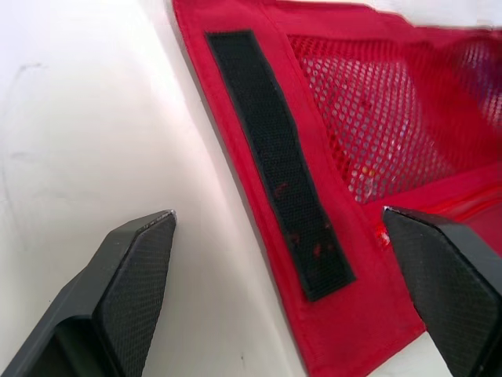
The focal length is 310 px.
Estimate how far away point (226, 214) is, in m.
0.105
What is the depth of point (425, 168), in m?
0.148
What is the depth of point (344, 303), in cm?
10.5
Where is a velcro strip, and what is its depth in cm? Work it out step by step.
Pixel: (274, 157)
Endpoints: (230, 32), (332, 292)
Size in the image = √((332 − 230)² + (292 − 32)²) = 279 px
True size ≈ 11.0 cm
Distance = focal length × true size / size in the image = 310 × 11.0 / 279 = 12.2 cm
